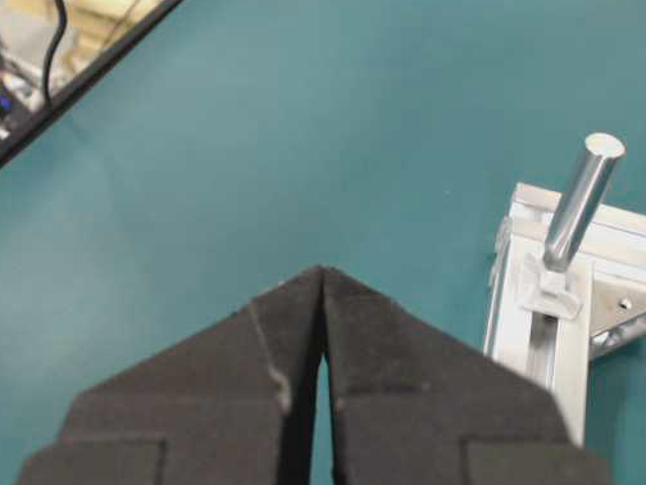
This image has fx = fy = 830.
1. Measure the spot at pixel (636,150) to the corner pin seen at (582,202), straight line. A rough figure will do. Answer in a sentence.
The straight-line distance between the spot at pixel (636,150) and the corner pin seen at (582,202) is 15 cm.
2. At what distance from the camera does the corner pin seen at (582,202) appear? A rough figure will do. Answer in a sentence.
The corner pin seen at (582,202) sits 25 cm from the camera.
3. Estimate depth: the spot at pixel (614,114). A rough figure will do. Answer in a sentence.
The distance between the lens and the spot at pixel (614,114) is 39 cm.
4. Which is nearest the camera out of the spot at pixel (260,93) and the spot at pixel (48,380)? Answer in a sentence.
Between the spot at pixel (260,93) and the spot at pixel (48,380), the lens is nearest to the spot at pixel (48,380).
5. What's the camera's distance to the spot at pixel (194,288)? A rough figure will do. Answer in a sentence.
In this image, the depth of the spot at pixel (194,288) is roughly 29 cm.
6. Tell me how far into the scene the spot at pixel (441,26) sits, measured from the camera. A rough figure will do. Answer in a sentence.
The distance between the camera and the spot at pixel (441,26) comes out to 43 cm.
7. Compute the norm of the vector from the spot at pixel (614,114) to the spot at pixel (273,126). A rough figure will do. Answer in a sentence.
The segment joining the spot at pixel (614,114) and the spot at pixel (273,126) has a length of 16 cm.
